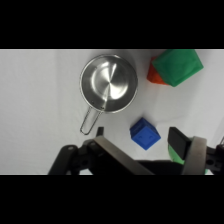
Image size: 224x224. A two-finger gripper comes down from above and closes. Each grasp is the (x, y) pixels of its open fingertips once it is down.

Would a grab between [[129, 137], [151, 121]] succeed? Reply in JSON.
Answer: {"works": true}

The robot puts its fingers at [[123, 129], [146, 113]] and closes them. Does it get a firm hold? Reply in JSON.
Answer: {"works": false, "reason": "slips"}

